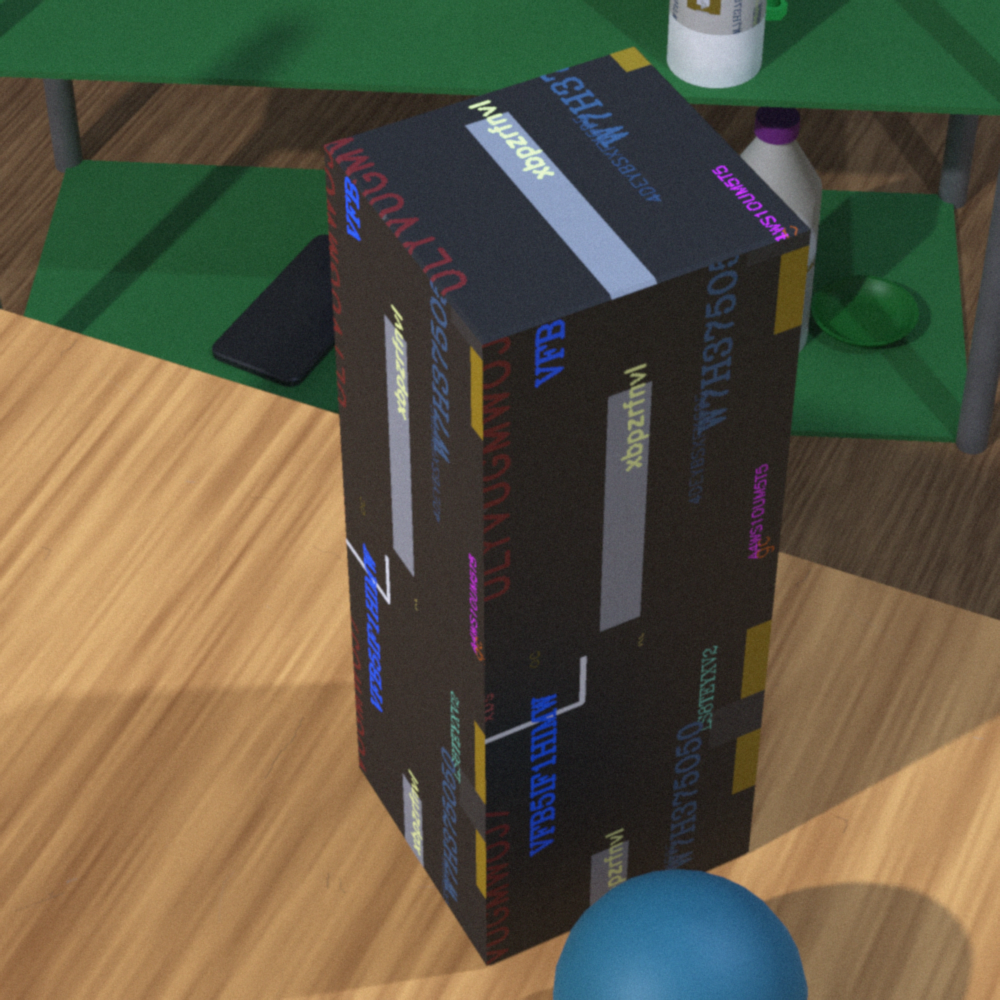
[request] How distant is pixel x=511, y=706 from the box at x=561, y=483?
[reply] 2.5 inches
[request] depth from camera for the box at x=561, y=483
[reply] 21.8 inches
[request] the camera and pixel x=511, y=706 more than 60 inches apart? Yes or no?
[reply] No
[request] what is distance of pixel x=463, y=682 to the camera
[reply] 23.5 inches
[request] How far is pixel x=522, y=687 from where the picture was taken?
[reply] 23.3 inches
